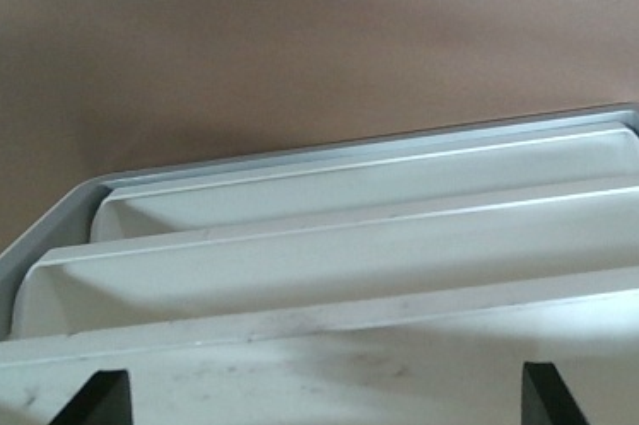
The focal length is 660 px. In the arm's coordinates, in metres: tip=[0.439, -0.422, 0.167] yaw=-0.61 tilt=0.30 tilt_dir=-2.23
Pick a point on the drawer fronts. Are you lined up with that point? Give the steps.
Drawer fronts: pixel (325, 420)
Spot straight below the gripper: (334, 345)
Error right in the picture ≈ -0.004 m
Error up in the picture ≈ -0.024 m
Picture right, in the arm's axes = (cos(yaw), sin(yaw)) = (cos(-0.61), sin(-0.61)) = (0.820, -0.573)
Picture up, in the arm's axes = (-sin(yaw), cos(yaw)) = (0.573, 0.820)
Move = error right × picture right + error up × picture up = -0.004 × (0.820, -0.573) + (-0.024) × (0.573, 0.820) = (-0.017, -0.017) m
Target = tip + move = (0.439, -0.422) + (-0.017, -0.017) = (0.422, -0.439) m
Distance to move = √((-0.017)² + (-0.017)²) = 0.024 m
Lined up (within 0.02 m)? 0.024 ≥ 0.02, so no
